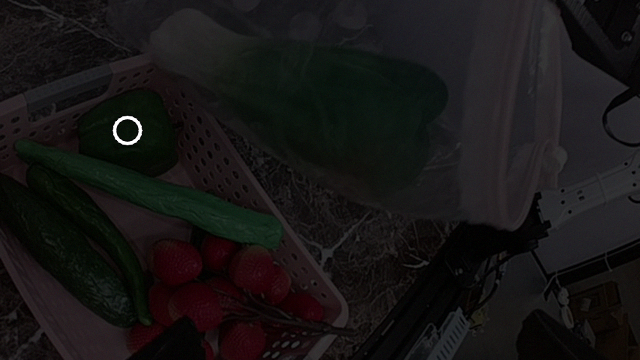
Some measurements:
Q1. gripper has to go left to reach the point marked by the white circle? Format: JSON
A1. {"result": true}

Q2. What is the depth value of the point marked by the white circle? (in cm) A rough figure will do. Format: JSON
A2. {"result_cm": 28}

